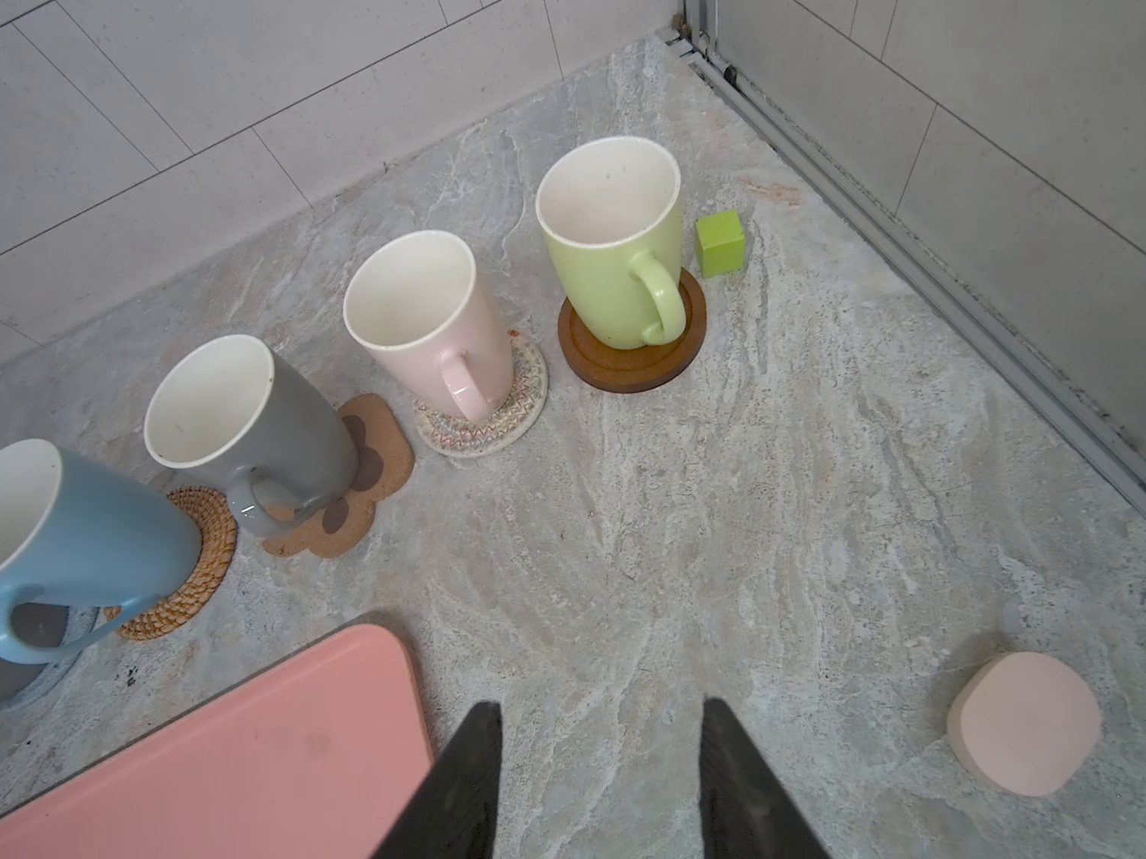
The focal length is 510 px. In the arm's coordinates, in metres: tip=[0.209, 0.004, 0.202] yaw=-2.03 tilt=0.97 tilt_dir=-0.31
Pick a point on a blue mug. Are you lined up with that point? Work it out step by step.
Blue mug: at (69, 531)
Spot straight below the gripper: (677, 728)
Gap right in the image ≈ -0.323 m
Gap up in the image ≈ 0.088 m
Image right, in the arm's axes = (cos(yaw), sin(yaw)) = (cos(-2.03), sin(-2.03)) = (-0.443, -0.896)
Image up, in the arm's axes = (-sin(yaw), cos(yaw)) = (0.896, -0.443)
Move = gap right × image right + gap up × image up = -0.323 × (-0.443, -0.896) + 0.088 × (0.896, -0.443) = (0.222, 0.250) m
Target = tip + move = (0.209, 0.004) + (0.222, 0.250) = (0.431, 0.254) m
Length of the move = √(0.222² + 0.250²) = 0.334 m
Lined up (within 0.02 m)? 0.334 ≥ 0.02, so no
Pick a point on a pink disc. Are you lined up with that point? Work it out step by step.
Pink disc: at (1024, 726)
Spot straight below the gripper: (677, 728)
Gap right in the image ≈ 0.151 m
Gap up in the image ≈ 0.001 m
Image right, in the arm's axes = (cos(yaw), sin(yaw)) = (cos(-2.03), sin(-2.03)) = (-0.443, -0.896)
Image up, in the arm's axes = (-sin(yaw), cos(yaw)) = (0.896, -0.443)
Move = gap right × image right + gap up × image up = 0.151 × (-0.443, -0.896) + 0.001 × (0.896, -0.443) = (-0.066, -0.136) m
Target = tip + move = (0.209, 0.004) + (-0.066, -0.136) = (0.143, -0.132) m
Length of the move = √((-0.066)² + (-0.136)²) = 0.151 m
Lined up (within 0.02 m)? 0.151 ≥ 0.02, so no
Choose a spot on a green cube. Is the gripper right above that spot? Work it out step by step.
Green cube: at (718, 243)
Spot straight below the gripper: (677, 728)
Gap right in the image ≈ 0.051 m
Gap up in the image ≈ 0.280 m
Image right, in the arm's axes = (cos(yaw), sin(yaw)) = (cos(-2.03), sin(-2.03)) = (-0.443, -0.896)
Image up, in the arm's axes = (-sin(yaw), cos(yaw)) = (0.896, -0.443)
Move = gap right × image right + gap up × image up = 0.051 × (-0.443, -0.896) + 0.280 × (0.896, -0.443) = (0.228, -0.170) m
Target = tip + move = (0.209, 0.004) + (0.228, -0.170) = (0.437, -0.166) m
Length of the move = √(0.228² + (-0.170)²) = 0.284 m
Lined up (within 0.02 m)? 0.284 ≥ 0.02, so no
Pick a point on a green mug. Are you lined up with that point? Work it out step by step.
Green mug: at (615, 249)
Spot straight below the gripper: (677, 728)
Gap right in the image ≈ -0.009 m
Gap up in the image ≈ 0.208 m
Image right, in the arm's axes = (cos(yaw), sin(yaw)) = (cos(-2.03), sin(-2.03)) = (-0.443, -0.896)
Image up, in the arm's axes = (-sin(yaw), cos(yaw)) = (0.896, -0.443)
Move = gap right × image right + gap up × image up = -0.009 × (-0.443, -0.896) + 0.208 × (0.896, -0.443) = (0.190, -0.084) m
Target = tip + move = (0.209, 0.004) + (0.190, -0.084) = (0.399, -0.080) m
Length of the move = √(0.190² + (-0.084)²) = 0.208 m
Lined up (within 0.02 m)? 0.208 ≥ 0.02, so no
